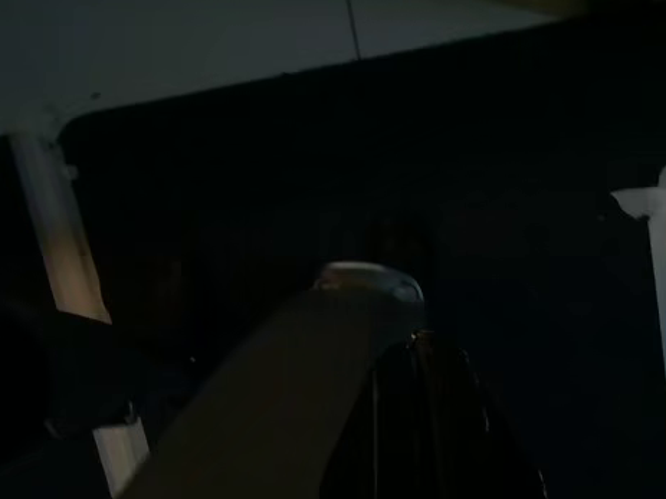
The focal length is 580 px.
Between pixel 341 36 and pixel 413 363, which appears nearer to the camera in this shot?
pixel 413 363

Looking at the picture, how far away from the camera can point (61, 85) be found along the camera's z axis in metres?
0.673

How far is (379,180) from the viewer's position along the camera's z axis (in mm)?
630

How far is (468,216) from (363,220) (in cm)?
11.3

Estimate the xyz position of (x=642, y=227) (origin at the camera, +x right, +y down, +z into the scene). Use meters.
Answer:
(0.329, -0.023, 0.599)

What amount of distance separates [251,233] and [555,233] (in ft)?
1.091

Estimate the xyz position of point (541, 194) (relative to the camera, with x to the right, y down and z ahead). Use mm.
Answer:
(223, -59, 609)

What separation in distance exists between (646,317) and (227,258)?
1.522 feet

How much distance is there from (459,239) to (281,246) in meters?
0.196

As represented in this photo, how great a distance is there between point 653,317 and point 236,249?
46.3 cm

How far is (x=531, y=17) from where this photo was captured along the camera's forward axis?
60.7 centimetres

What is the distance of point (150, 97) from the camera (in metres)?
0.661

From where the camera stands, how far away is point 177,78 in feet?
2.155

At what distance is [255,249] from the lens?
0.654m

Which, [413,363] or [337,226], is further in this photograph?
[337,226]

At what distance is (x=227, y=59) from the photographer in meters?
0.650

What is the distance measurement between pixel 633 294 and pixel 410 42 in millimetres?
362

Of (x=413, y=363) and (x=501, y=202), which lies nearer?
(x=413, y=363)

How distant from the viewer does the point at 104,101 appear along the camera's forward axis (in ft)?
2.191

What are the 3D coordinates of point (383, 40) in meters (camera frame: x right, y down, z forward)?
(0.055, -0.224, 0.628)

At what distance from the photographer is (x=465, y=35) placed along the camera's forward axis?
0.616m
